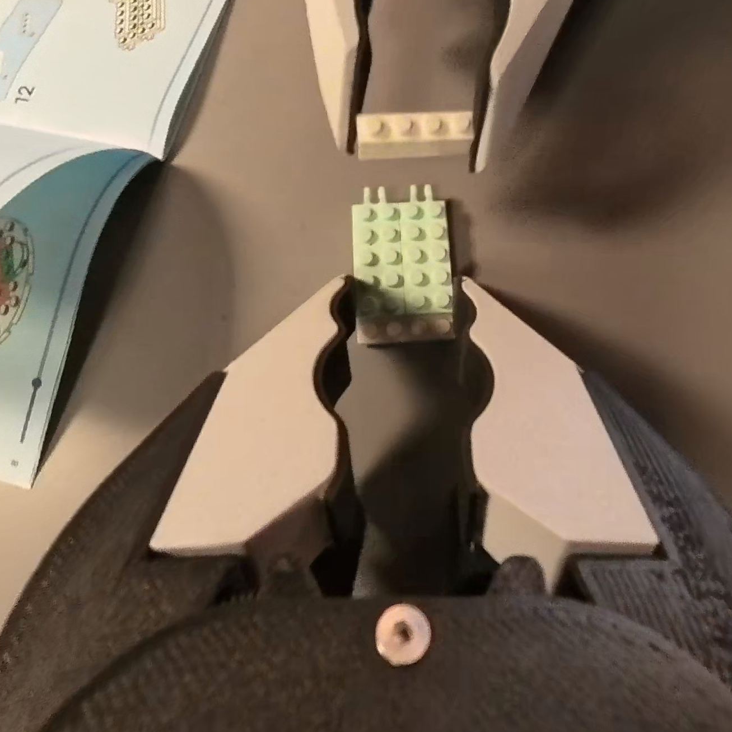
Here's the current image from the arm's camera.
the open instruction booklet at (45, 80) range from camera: 18.5cm
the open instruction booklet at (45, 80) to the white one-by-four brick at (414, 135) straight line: 16.6cm
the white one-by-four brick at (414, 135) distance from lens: 11.6cm
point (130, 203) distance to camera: 17.4cm
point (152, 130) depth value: 17.5cm
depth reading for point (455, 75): 16.5cm
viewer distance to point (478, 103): 11.2cm
